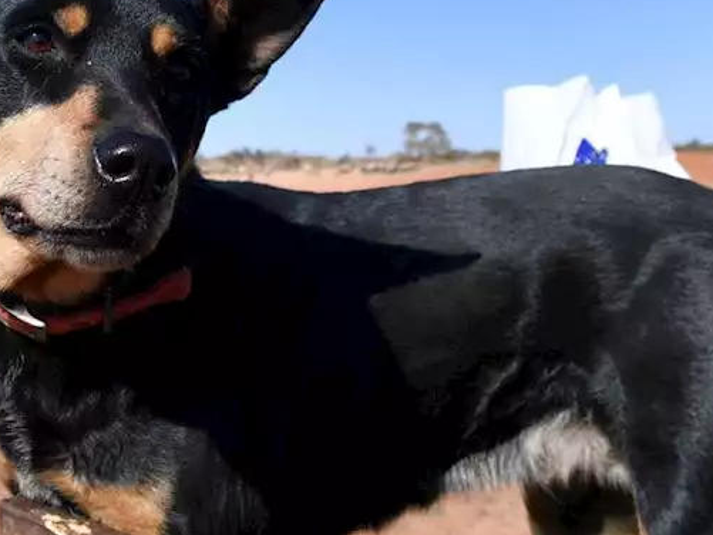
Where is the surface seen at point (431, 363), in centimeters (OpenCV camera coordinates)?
(19, 25, 258)

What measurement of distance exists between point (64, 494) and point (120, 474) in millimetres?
174

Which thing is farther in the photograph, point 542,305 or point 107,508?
point 542,305

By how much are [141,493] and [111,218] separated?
0.64 m

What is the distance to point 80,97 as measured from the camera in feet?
7.15

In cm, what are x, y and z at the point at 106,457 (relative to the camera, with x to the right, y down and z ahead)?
(-57, 43, 215)

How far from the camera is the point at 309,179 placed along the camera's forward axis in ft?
138

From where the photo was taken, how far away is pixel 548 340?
2.67 m

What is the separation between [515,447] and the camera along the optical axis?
9.17 ft

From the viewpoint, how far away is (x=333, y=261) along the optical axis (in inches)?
102

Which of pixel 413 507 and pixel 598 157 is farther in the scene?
pixel 598 157

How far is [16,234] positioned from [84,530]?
0.74 metres

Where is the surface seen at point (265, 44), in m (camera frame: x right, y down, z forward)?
(-0.27, -0.63, 2.82)

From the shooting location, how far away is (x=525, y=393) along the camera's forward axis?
2.73 m

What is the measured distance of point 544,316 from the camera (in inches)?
104

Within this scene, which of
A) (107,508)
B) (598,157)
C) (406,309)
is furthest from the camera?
(598,157)

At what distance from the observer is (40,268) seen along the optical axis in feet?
7.27

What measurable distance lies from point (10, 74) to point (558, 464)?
1797 millimetres

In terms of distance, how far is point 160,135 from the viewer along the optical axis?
2.05m

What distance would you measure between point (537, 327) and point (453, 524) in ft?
17.5

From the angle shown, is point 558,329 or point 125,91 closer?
point 125,91

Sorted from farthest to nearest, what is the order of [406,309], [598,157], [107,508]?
[598,157] > [406,309] > [107,508]

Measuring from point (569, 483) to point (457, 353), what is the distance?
67 cm
